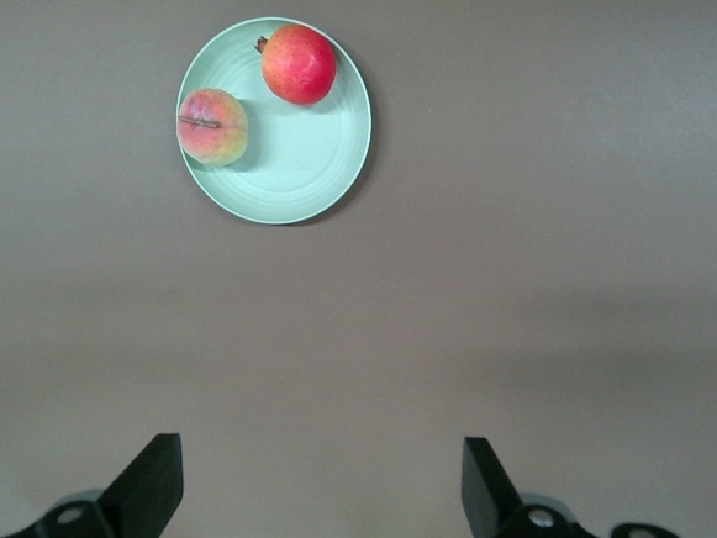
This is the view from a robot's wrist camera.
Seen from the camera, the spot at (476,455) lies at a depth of 0.132 m.
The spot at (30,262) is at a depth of 0.633 m.
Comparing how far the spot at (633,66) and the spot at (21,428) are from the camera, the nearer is the spot at (633,66).
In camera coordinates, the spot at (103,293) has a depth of 0.631 m.
